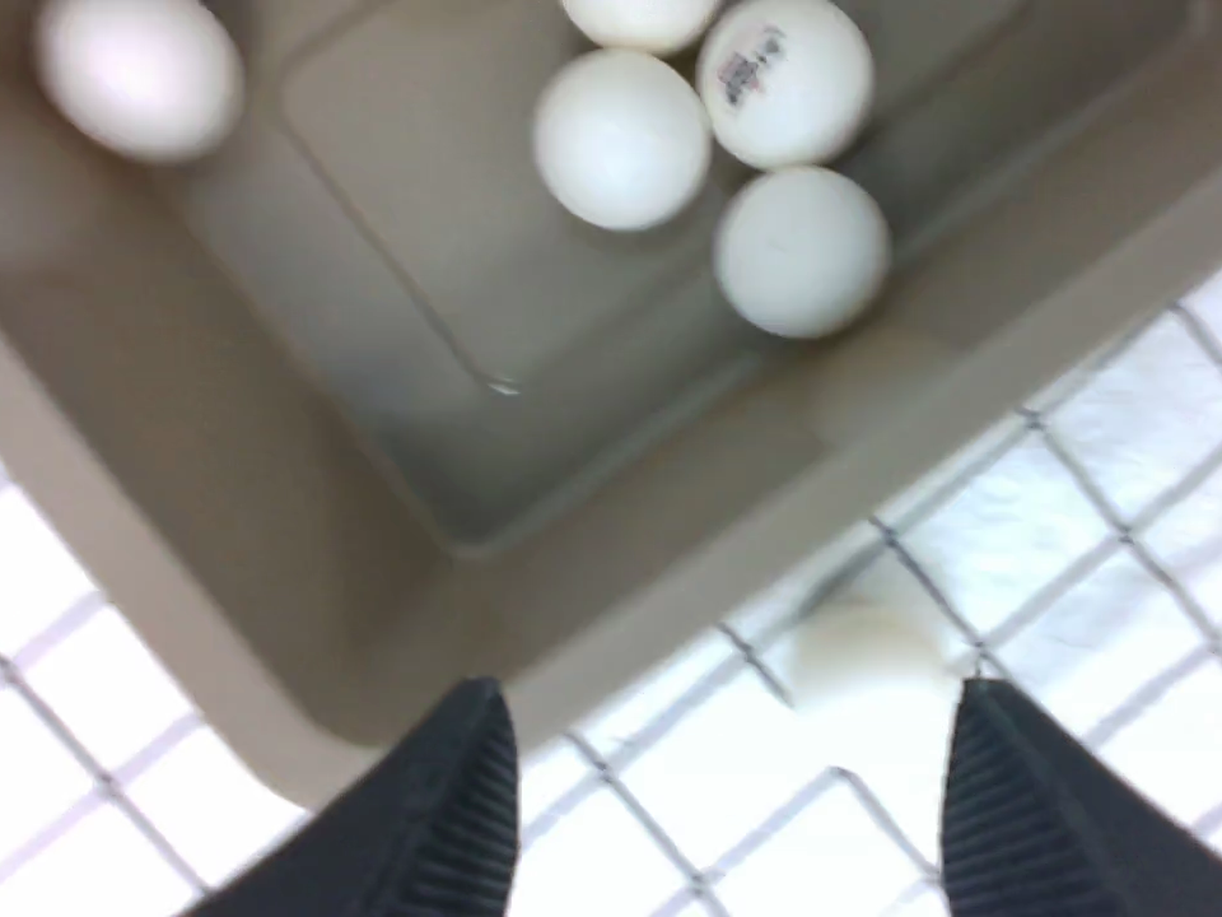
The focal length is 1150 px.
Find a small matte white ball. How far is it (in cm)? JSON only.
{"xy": [803, 237], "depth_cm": 26.5}
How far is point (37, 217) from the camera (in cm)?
22.8
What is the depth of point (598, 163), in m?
0.264
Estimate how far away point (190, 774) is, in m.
0.293
